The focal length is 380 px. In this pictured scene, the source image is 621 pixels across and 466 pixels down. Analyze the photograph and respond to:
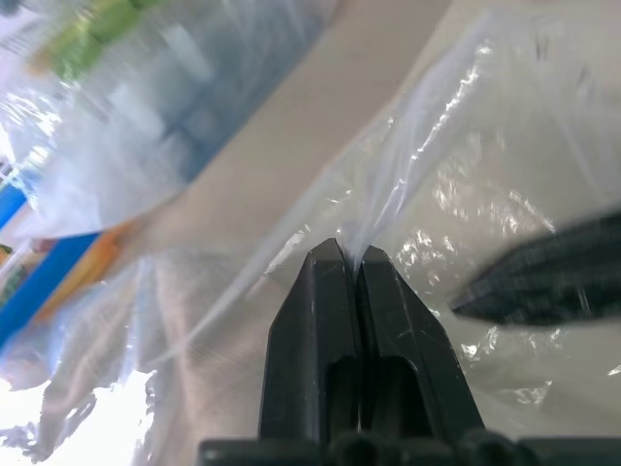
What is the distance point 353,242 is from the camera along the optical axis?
9.5 centimetres

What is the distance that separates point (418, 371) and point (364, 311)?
1.5 centimetres

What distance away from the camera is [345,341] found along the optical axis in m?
0.061

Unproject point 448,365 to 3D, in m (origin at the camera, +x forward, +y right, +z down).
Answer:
(0.061, 0.022, 0.021)

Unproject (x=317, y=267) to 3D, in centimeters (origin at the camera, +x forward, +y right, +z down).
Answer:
(7.9, 0.2, 0.7)

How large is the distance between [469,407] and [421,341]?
1.2 cm

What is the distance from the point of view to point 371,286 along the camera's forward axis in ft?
0.243

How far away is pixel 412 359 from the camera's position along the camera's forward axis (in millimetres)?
61

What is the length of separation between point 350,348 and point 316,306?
1.0 cm

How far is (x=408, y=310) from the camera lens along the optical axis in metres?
0.070

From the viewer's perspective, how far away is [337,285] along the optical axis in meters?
0.073

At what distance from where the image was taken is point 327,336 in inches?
2.43

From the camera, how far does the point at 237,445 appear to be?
0.051 metres

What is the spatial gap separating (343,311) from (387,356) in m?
0.011

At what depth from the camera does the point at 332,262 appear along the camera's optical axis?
8.1cm

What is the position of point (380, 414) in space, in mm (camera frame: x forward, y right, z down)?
(65, 12, 31)
